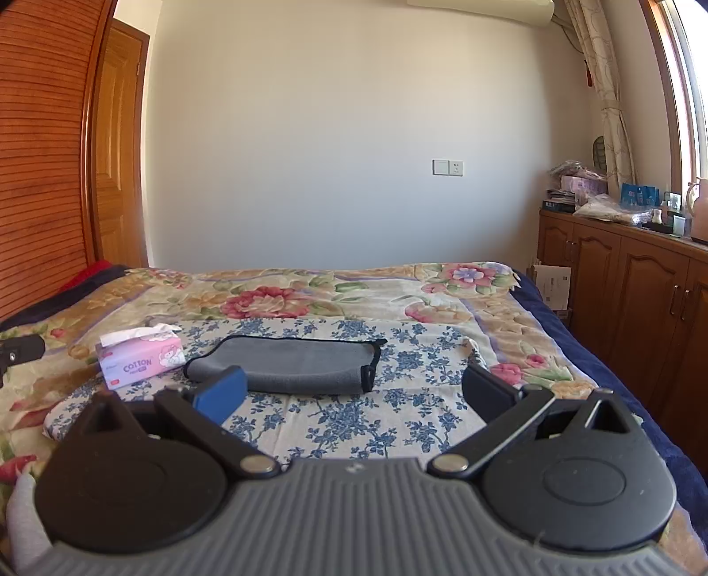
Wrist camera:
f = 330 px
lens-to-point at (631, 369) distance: 2.8 ft.
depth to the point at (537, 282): 4.8 ft.
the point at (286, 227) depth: 5.8 ft.
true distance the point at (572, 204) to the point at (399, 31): 4.3 ft.
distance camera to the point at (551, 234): 5.0 ft.
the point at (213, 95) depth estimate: 5.1 ft.
